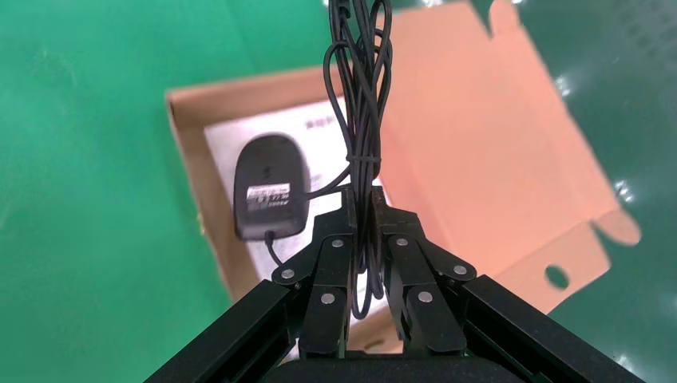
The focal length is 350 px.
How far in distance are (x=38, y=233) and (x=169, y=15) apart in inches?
8.79

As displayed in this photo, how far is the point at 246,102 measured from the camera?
313 mm

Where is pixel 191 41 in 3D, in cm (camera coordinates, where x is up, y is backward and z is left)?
(14.8, -33.2, 14.4)

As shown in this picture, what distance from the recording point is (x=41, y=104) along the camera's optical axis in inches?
10.42

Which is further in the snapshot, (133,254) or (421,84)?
(421,84)

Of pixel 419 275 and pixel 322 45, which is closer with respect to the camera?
pixel 419 275

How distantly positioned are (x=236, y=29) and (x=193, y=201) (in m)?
0.191

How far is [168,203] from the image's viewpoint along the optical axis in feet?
0.910

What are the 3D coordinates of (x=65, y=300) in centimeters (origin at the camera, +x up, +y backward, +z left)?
(-7.1, -23.4, 18.7)

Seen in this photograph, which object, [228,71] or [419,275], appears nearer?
[419,275]

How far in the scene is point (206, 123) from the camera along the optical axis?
11.95 inches

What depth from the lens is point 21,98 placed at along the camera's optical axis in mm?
261

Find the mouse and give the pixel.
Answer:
(269, 185)

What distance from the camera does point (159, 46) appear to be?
31.7 cm

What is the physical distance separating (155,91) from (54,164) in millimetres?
97

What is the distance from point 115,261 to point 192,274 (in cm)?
5.4

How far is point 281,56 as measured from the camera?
0.366 metres

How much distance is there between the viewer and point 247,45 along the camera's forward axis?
356 millimetres
